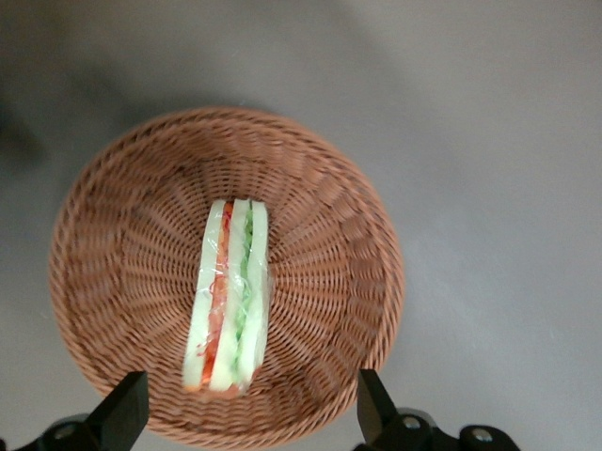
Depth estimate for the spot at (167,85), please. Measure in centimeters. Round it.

33 centimeters.

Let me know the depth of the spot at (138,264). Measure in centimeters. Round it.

34 centimeters.

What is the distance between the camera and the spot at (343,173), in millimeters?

287 millimeters.

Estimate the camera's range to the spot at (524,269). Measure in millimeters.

344 millimeters.

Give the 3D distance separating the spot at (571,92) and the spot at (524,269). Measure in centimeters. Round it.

16 centimeters.

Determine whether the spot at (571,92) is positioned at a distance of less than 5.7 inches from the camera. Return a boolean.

False

